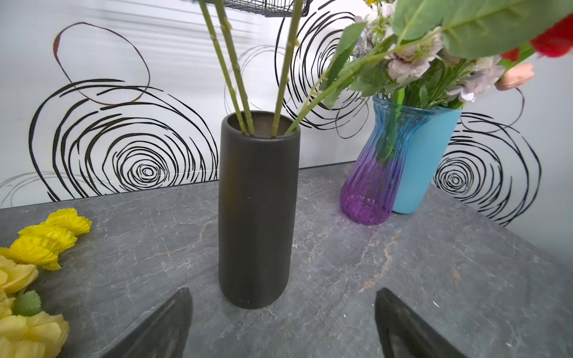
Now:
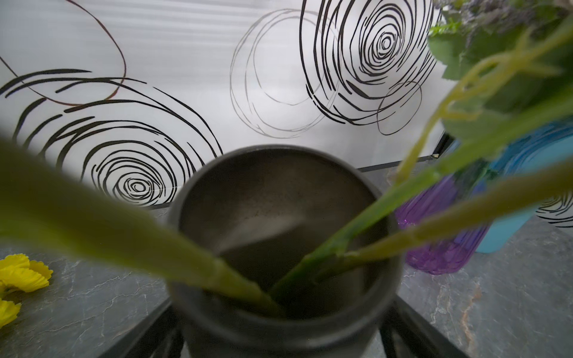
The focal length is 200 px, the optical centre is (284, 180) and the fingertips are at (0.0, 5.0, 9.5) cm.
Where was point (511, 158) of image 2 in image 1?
[401, 139]
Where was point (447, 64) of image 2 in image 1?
[363, 88]
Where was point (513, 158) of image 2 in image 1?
[402, 139]
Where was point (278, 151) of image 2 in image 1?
[257, 113]
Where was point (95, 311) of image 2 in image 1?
[127, 247]
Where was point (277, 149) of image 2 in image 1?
[257, 112]
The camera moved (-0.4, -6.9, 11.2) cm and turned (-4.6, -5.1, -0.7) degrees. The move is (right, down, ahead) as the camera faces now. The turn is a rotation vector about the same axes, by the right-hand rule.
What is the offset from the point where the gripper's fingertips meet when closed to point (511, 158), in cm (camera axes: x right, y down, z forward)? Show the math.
Same point in image 1: (401, 139)
Lens distortion: small
With the camera's turn undone = (401, 139) rotated by (4.6, 5.1, 0.7) degrees = (430, 121)
Disparity in x = 430 - 511 = -81 px
Pixels from centre = 430 - 284 = 146 px
Depth = (focal length * move right - pixels from centre * move ahead) / disparity = (200 * (-0.4) - 146 * 11.2) / (-81) = (-80 - 1635.2) / (-81) = -1715.2 / (-81) = 21.2 cm
Right of the camera = (x - centre x) * depth / focal length = (511 - 284) * 21.2 / 200 = 24.1 cm
Down from the camera = (y - centre y) * depth / focal length = (158 - 180) * 21.2 / 200 = -2.3 cm
Offset = (right, down, depth) - fingertips = (24.1, -2.3, 21.2) - (0.0, 5.0, 9.5) = (24.1, -7.3, 11.7) cm
Is that point where the fingertips would close? no
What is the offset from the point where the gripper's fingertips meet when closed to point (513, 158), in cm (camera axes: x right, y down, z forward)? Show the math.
Same point in image 1: (402, 139)
Lens distortion: small
With the camera's turn undone = (402, 139) rotated by (4.6, 5.1, 0.7) degrees = (431, 121)
Disparity in x = 431 - 513 = -82 px
Pixels from centre = 431 - 284 = 147 px
Depth = (focal length * move right - pixels from centre * move ahead) / disparity = (200 * (-0.4) - 147 * 11.2) / (-82) = (-80 - 1646.4) / (-82) = -1726.4 / (-82) = 21.1 cm
Right of the camera = (x - centre x) * depth / focal length = (513 - 284) * 21.1 / 200 = 24.2 cm
Down from the camera = (y - centre y) * depth / focal length = (158 - 180) * 21.1 / 200 = -2.3 cm
Offset = (right, down, depth) - fingertips = (24.2, -2.3, 21.1) - (0.0, 5.0, 9.5) = (24.2, -7.3, 11.6) cm
Is that point where the fingertips would close? no
